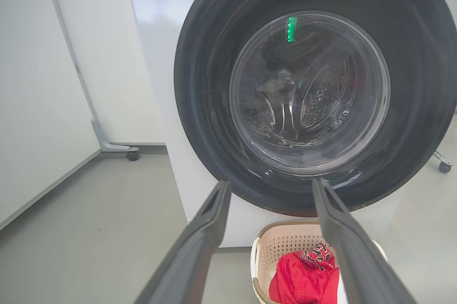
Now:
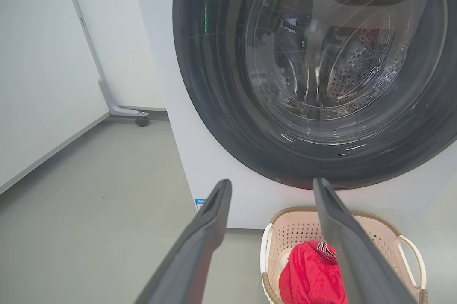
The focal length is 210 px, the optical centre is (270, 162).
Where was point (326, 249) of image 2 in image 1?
[308, 257]
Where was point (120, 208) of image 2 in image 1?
[116, 238]
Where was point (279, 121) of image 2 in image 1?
[260, 150]
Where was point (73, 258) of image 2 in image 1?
[74, 287]
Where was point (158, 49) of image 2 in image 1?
[160, 100]
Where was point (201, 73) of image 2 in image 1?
[196, 117]
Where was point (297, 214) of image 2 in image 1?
[282, 227]
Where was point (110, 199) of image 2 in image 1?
[106, 230]
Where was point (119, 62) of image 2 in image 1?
[111, 103]
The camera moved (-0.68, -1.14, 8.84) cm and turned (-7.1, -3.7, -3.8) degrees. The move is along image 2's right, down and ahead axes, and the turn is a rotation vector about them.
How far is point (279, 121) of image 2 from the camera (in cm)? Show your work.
Match in image 1: (260, 150)
Lens distortion: small
Without the rotation = (260, 150) rotated by (7.1, 3.7, 3.8) degrees = (275, 123)
Parallax in x = 275 - 279 = -4 px, too small to triangulate
Depth by eye ≈ 40.7 cm
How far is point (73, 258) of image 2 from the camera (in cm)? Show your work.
Match in image 1: (74, 287)
Lens distortion: too large to triangulate
Depth by eye ≈ 49.4 cm
